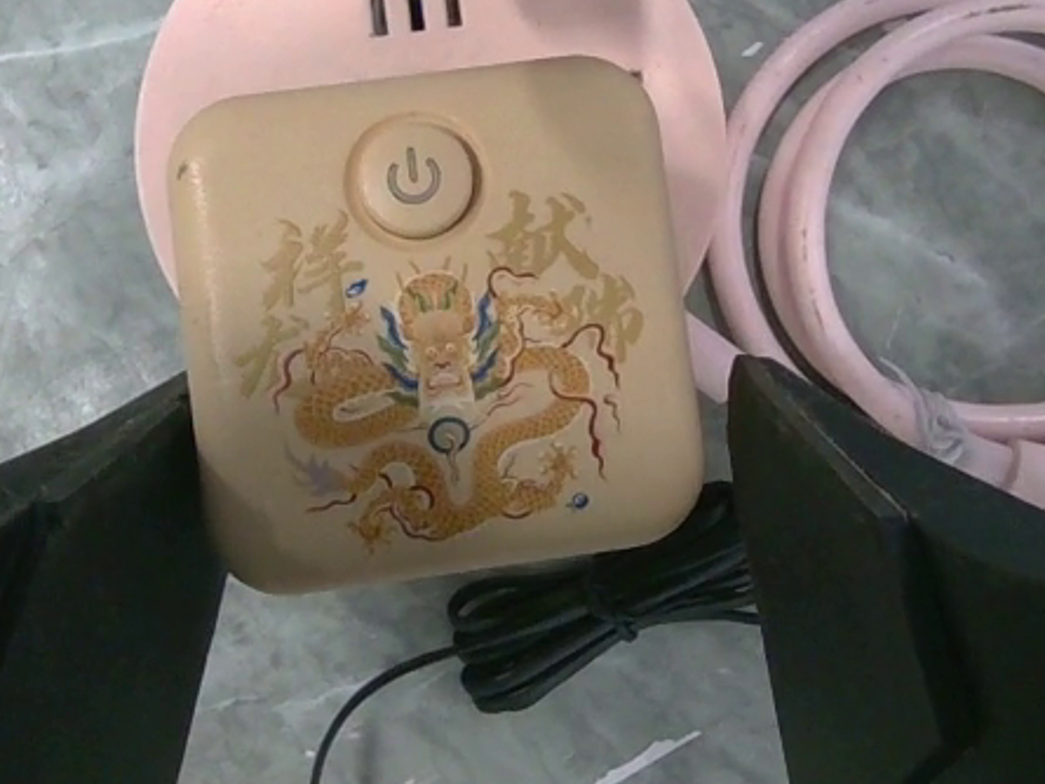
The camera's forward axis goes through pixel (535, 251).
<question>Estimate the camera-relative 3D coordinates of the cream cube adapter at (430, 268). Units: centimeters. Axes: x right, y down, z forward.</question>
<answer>(-1.1, 0.2, 11.1)</answer>
